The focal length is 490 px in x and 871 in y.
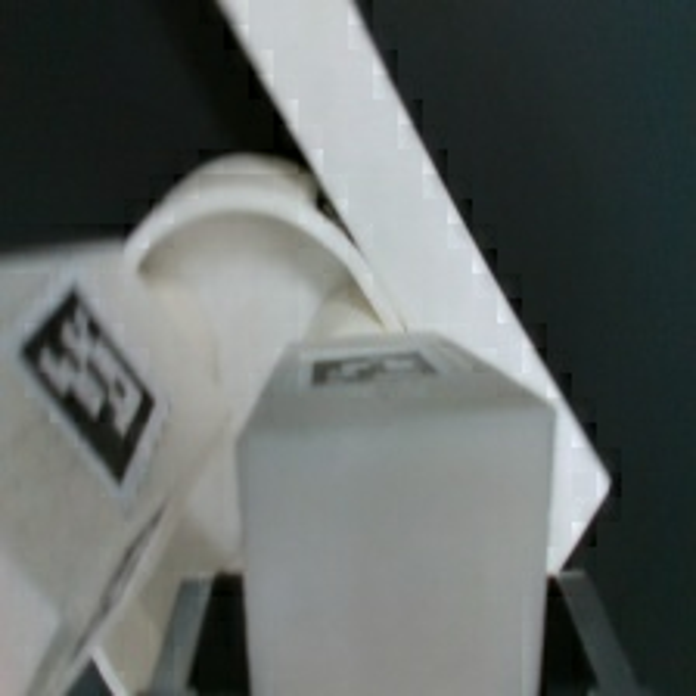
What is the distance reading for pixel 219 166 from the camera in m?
0.132

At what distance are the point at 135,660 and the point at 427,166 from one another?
0.375 ft

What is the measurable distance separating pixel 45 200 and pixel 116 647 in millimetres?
76

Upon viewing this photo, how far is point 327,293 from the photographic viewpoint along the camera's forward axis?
14.0cm

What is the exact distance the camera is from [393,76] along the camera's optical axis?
14.1 centimetres

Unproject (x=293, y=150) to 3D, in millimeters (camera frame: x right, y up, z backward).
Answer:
(-17, 31, -142)

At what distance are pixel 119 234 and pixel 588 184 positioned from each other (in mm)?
141

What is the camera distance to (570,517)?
0.442ft

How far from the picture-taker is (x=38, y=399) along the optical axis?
0.253ft

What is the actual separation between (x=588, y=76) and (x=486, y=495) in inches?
4.41

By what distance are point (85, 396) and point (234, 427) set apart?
6.4cm

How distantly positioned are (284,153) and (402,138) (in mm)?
43

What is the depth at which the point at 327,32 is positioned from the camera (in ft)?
0.360

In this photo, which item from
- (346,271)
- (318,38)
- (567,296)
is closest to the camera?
(318,38)

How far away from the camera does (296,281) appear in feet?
0.459

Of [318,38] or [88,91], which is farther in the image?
[88,91]

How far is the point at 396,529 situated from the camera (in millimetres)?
60

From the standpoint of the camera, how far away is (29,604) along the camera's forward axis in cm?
6.4

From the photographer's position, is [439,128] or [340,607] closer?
[340,607]

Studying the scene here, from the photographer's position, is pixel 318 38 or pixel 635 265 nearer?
pixel 318 38

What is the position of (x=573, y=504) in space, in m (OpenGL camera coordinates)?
(0.060, -0.025, -0.134)

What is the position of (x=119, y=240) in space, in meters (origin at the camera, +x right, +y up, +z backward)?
(-0.070, 0.017, -0.147)

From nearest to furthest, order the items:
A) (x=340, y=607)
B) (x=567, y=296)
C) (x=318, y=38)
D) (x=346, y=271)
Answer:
(x=340, y=607) < (x=318, y=38) < (x=346, y=271) < (x=567, y=296)
